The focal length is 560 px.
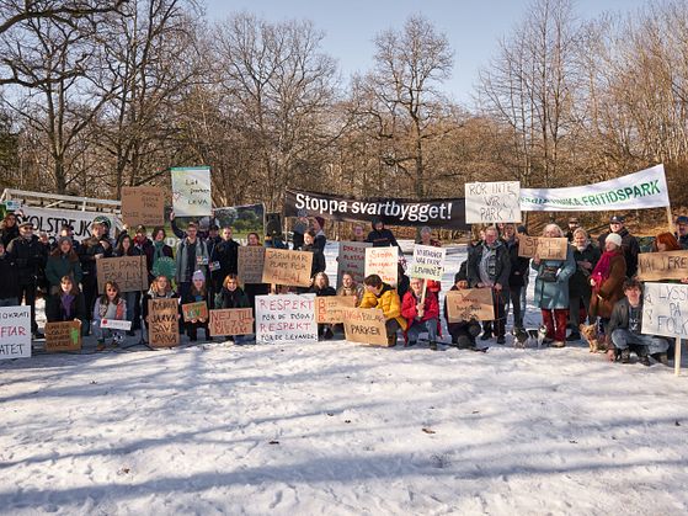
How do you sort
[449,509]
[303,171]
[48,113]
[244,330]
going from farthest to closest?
[303,171] > [48,113] > [244,330] > [449,509]

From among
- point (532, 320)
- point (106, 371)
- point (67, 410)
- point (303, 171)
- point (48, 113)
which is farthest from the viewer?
point (303, 171)

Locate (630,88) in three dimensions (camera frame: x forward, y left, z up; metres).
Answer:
(36.10, -18.09, 10.74)

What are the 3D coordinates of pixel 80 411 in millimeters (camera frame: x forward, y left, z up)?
(5603, 2699, -1575)

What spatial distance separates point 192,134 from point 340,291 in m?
20.0

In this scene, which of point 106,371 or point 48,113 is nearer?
point 106,371

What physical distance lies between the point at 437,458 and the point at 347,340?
4.41 meters

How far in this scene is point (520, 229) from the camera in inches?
444

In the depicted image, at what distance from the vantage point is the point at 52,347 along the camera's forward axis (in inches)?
326

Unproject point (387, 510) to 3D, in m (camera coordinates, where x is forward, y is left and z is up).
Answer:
(3.81, -0.29, -1.71)

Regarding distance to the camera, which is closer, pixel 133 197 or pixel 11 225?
pixel 11 225

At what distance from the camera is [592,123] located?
35.6m

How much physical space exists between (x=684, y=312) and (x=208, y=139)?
24320mm

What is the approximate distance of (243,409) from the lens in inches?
226

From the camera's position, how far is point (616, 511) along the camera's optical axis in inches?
152

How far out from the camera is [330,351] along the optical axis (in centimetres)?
832

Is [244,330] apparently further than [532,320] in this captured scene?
No

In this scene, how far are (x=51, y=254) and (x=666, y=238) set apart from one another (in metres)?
9.46

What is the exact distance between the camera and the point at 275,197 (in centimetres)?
3677

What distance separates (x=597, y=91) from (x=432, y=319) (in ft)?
108

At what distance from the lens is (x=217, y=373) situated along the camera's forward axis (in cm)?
711

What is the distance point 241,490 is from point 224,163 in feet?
91.8

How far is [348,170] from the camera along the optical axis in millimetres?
42711
